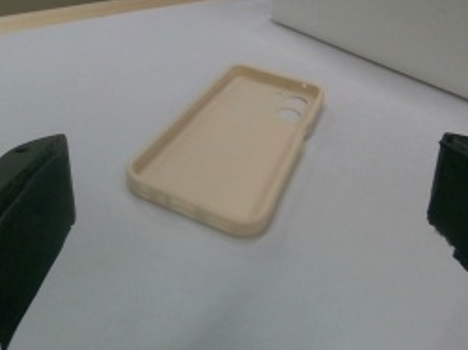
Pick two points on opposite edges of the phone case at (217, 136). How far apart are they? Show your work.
True span ≈ 8.0 cm
Edges: (177, 118), (289, 169)
Apparent span = √((289 - 177)² + (169 - 118)²) = 123 px
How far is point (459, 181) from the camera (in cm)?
8.5
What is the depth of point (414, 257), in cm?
20.0
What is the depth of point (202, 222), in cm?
20.5
